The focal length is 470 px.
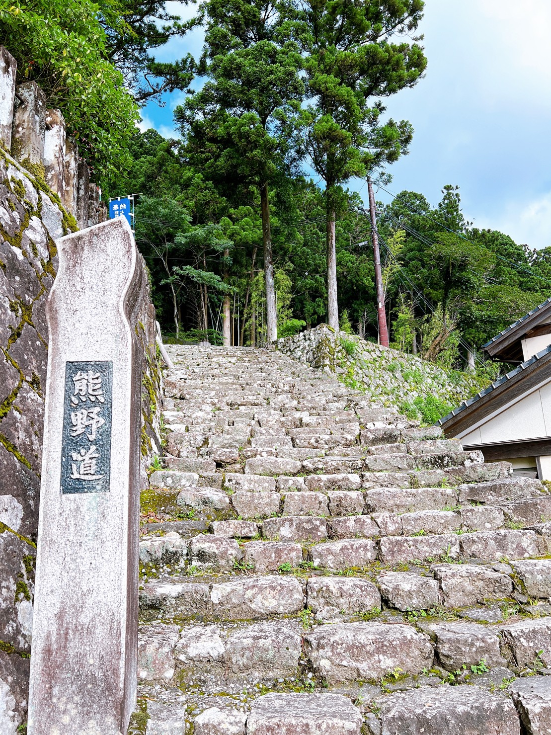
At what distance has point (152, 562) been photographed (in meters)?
3.12

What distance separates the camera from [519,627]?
2568 millimetres

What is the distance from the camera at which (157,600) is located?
110 inches

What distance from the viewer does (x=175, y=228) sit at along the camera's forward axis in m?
20.0

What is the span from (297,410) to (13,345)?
4563 millimetres

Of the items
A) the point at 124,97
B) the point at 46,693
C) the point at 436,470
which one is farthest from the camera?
the point at 124,97

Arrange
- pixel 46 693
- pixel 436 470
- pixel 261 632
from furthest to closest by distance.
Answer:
pixel 436 470, pixel 261 632, pixel 46 693

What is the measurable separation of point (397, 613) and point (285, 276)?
63.7 ft

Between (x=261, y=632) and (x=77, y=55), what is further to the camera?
(x=77, y=55)

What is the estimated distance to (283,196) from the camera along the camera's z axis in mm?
17906

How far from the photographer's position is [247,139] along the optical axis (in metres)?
15.6

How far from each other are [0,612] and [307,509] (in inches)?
90.3

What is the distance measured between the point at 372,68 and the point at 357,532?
54.2ft

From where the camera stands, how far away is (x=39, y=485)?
270 centimetres

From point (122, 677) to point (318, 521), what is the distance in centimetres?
184

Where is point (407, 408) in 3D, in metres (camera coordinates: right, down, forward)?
(3.42, 1.07, 12.08)

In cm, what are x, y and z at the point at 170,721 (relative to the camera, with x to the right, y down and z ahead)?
(-47, 159, 210)

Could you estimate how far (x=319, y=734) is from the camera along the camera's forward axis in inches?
81.1

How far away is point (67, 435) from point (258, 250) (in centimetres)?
2057

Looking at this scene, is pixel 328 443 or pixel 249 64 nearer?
pixel 328 443

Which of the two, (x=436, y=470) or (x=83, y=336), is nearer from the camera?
(x=83, y=336)

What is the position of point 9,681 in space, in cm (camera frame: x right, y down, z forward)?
(-120, 141, 210)

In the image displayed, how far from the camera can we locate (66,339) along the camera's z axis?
2.36m
